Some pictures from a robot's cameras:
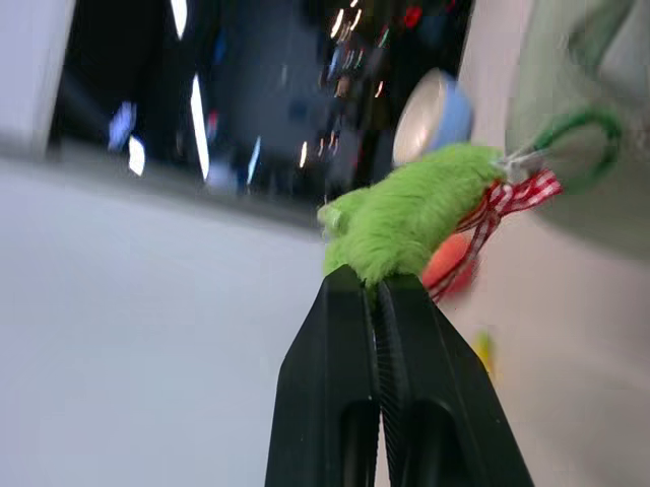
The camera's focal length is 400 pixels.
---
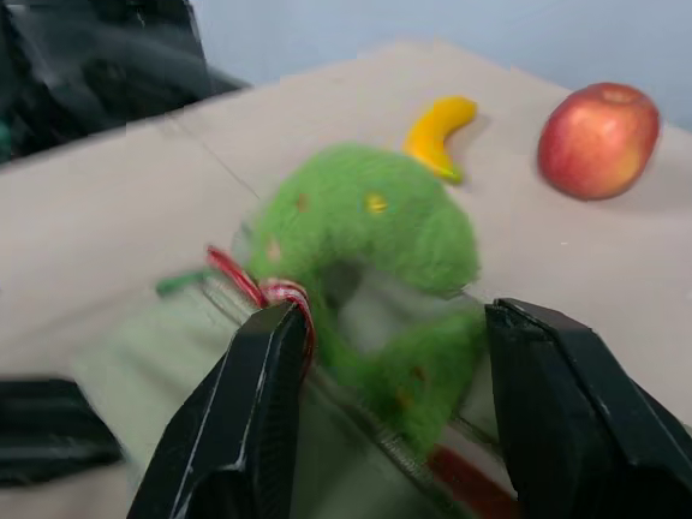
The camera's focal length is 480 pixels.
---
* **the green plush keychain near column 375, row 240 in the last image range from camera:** 4.4 inches.
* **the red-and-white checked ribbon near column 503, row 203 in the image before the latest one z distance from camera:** 4.3 inches.
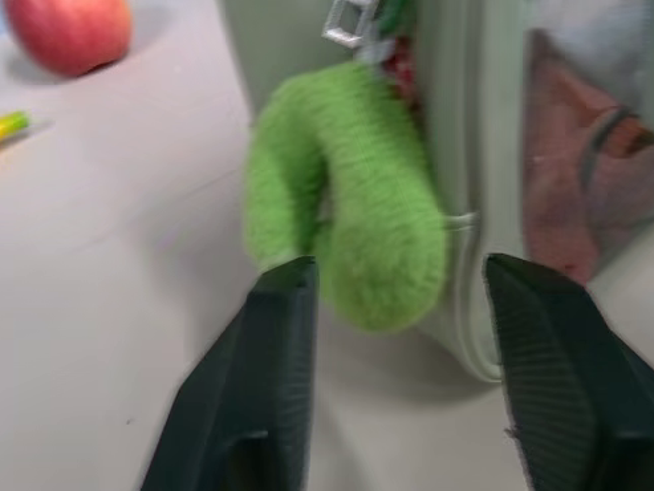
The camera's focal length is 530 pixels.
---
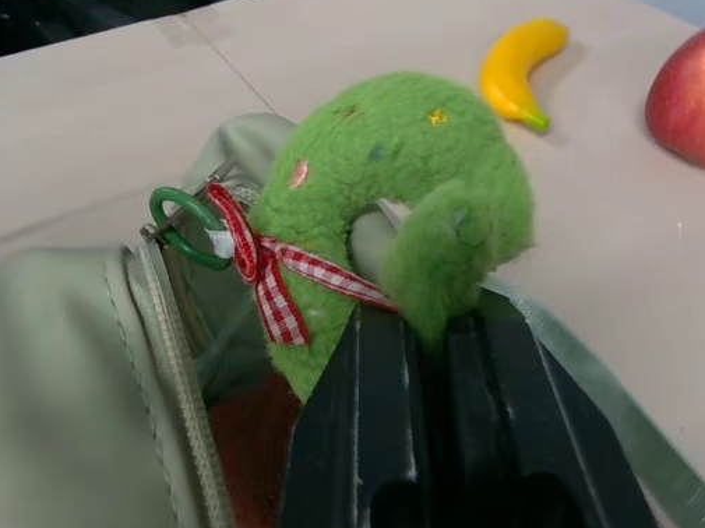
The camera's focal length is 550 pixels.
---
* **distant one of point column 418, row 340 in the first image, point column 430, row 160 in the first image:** Point column 430, row 160 in the first image.
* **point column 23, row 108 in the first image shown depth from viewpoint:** 29.5 inches.
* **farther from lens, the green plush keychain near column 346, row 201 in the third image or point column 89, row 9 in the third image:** Point column 89, row 9 in the third image.
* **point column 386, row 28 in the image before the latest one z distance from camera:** 4.3 inches.
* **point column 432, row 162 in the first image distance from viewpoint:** 4.4 inches.
